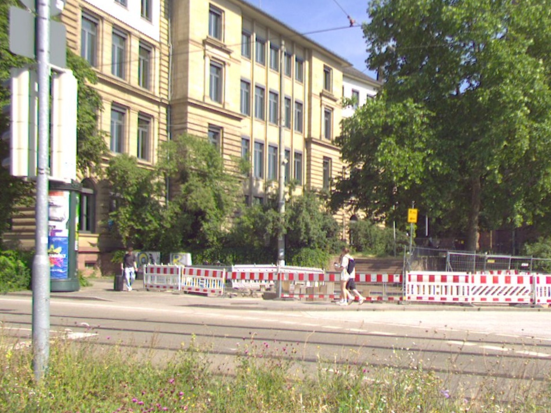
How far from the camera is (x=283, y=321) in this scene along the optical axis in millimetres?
14025

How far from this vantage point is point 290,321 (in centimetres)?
1408

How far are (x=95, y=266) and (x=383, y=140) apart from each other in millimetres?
17637

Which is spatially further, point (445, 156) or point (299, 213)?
point (445, 156)

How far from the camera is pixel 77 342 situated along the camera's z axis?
10.1 meters

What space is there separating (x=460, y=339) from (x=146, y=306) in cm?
1170

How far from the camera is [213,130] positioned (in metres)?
41.2

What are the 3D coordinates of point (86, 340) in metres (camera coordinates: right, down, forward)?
(-3.35, 2.31, 10.45)

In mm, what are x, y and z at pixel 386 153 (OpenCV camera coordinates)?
(5831, -2733, 30546)

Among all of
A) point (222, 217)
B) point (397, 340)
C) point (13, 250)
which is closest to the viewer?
point (397, 340)

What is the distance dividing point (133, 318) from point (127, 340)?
4.34 m

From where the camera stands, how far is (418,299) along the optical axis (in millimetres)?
19334

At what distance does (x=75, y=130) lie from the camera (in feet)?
20.8

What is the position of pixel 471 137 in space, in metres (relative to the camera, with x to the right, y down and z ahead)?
(10.75, -3.68, 31.42)

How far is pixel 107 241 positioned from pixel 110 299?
13588 millimetres

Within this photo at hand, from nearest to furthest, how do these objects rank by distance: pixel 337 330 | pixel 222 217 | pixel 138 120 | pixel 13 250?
pixel 337 330, pixel 13 250, pixel 222 217, pixel 138 120

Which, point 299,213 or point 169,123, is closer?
point 299,213

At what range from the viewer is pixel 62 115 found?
20.3ft

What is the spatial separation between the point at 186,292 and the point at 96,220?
41.2ft

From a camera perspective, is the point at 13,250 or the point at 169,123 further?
the point at 169,123

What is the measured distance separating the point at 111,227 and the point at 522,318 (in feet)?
85.1

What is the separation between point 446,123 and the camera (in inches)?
1335

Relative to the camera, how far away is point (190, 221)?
32403 mm
